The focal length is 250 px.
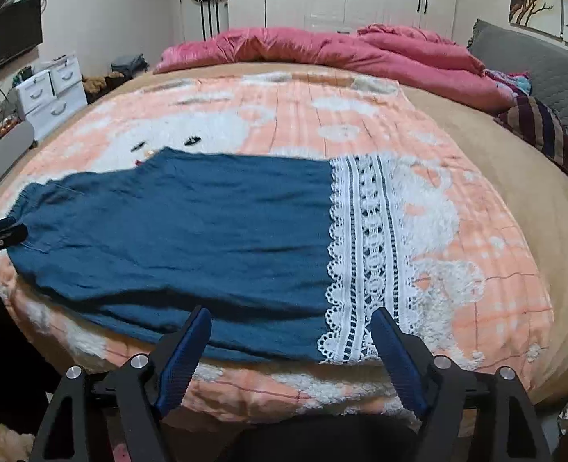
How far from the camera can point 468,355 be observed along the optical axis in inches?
5.43

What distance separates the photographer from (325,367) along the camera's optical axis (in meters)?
0.150

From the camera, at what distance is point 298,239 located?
201mm

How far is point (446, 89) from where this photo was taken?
654 millimetres

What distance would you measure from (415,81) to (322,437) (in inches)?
38.88

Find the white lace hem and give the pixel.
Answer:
(367, 255)

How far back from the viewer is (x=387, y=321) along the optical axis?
0.095 metres

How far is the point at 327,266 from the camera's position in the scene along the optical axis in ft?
0.598

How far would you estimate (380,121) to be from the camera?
0.406 metres

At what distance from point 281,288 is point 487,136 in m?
0.657

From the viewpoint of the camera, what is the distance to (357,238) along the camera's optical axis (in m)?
0.195

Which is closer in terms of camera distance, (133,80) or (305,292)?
(305,292)

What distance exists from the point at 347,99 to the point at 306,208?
0.397m

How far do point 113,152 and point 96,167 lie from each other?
0.154 feet

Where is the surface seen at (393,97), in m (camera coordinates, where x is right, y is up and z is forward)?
(0.270, 0.338, 0.525)

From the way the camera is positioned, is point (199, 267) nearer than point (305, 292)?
No

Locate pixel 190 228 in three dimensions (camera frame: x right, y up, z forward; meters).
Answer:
(-0.087, 0.003, 0.223)
